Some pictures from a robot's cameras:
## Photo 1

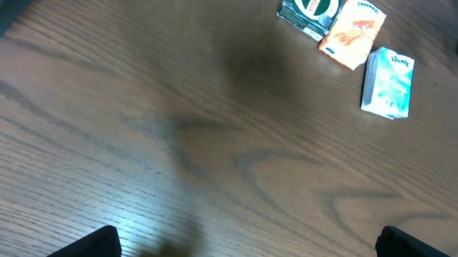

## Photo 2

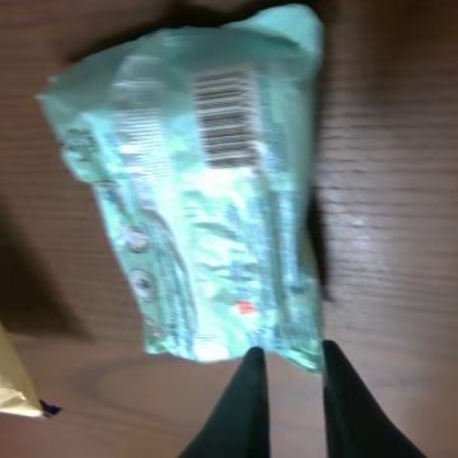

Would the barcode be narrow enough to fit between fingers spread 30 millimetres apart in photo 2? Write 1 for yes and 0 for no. 1
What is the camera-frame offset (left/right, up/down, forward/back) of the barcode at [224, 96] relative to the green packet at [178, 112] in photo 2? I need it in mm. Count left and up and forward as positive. [-12, +3, -2]
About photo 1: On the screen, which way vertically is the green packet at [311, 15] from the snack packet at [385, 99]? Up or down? up
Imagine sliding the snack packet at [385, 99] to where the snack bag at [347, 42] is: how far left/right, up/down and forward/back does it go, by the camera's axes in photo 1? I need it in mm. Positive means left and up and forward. [+48, +62, -10]
